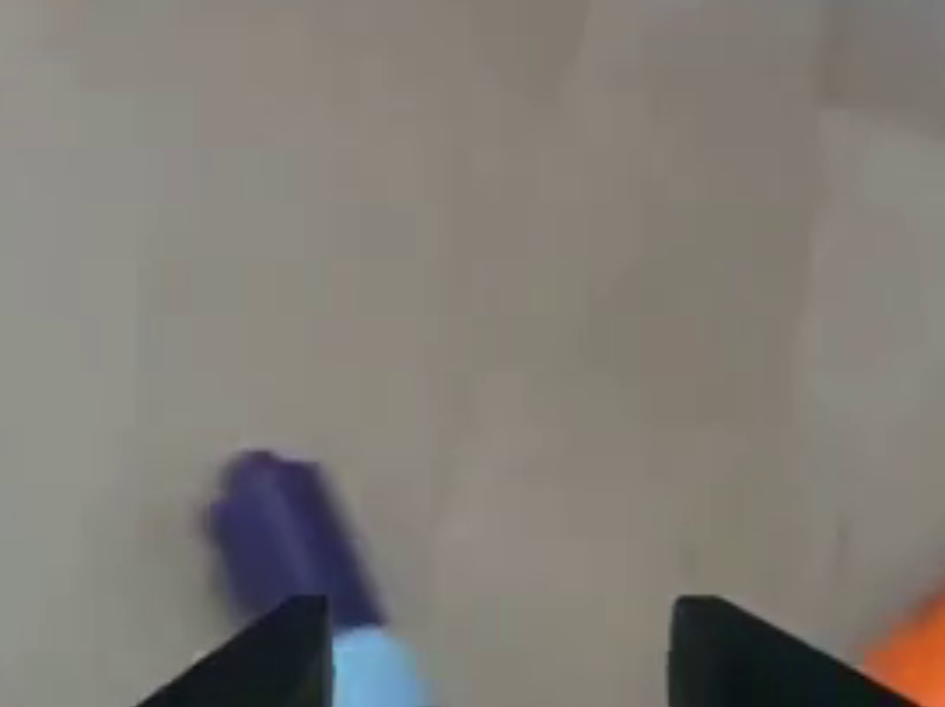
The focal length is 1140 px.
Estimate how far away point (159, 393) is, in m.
0.165
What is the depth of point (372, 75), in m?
0.205
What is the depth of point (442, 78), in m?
0.207
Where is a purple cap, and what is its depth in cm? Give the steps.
Position in the image: (278, 533)
Endpoints: (224, 572), (345, 525)
Span in pixels = √((345 − 224)² + (572 − 525)²) = 130 px
Physical span ≈ 1.7 cm
Depth = focal length × physical span ÷ span in pixels = 1140 × 1.7 ÷ 130 = 14.9 cm
